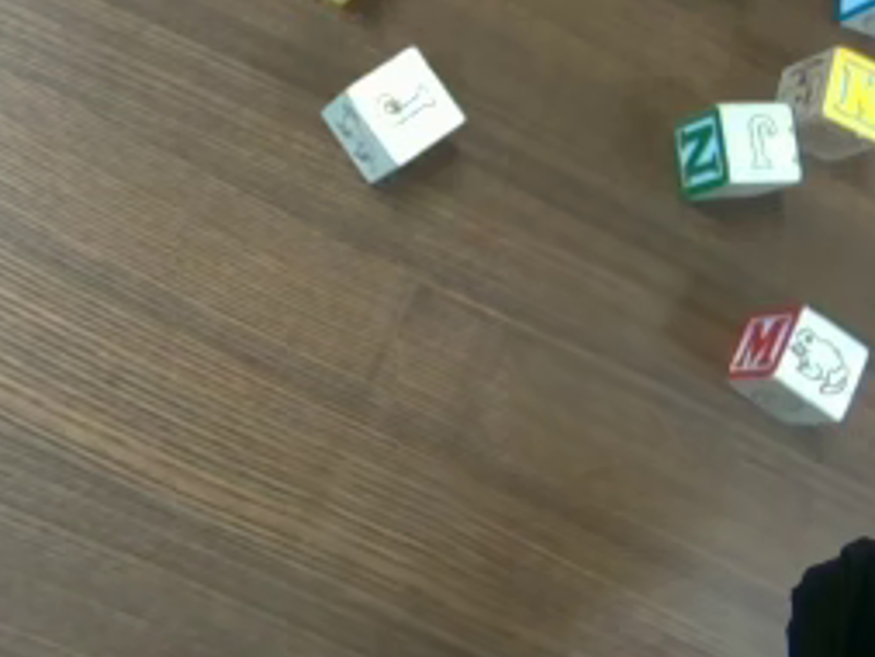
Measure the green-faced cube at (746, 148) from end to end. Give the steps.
True size: about 3.8 cm
Edges: (680, 159), (793, 141)
Size in the image = sqrt((793 - 680)^2 + (159 - 141)^2) = 114 px
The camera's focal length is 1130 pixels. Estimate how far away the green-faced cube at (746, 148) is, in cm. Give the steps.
Distance from the camera = focal length * true size / size in the image = 1130 * 3.8 / 114 = 37.7 cm
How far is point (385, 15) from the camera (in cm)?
39.8
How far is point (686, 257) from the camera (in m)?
0.411
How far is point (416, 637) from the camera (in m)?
0.358
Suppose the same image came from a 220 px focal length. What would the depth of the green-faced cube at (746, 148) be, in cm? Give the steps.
Distance from the camera = focal length * true size / size in the image = 220 * 3.8 / 114 = 7.3 cm
